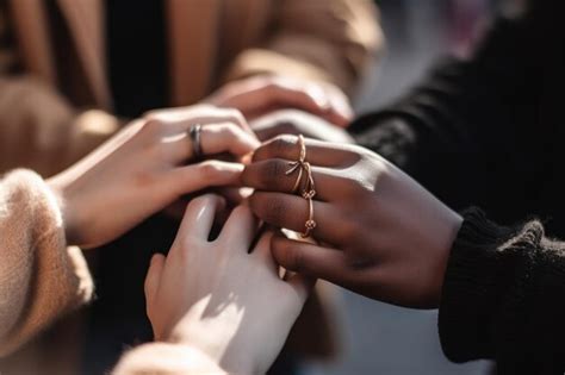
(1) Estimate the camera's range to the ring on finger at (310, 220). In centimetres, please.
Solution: 67.6 centimetres or so.
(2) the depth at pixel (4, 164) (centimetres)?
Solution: 87.1 centimetres from the camera.
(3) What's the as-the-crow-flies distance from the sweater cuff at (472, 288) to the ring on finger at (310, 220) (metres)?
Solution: ~0.096 metres
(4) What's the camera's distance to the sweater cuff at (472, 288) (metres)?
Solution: 0.648 metres.
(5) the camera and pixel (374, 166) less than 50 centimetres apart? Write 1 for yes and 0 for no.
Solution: 0
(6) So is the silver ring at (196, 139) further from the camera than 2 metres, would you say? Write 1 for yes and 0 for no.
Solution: 0
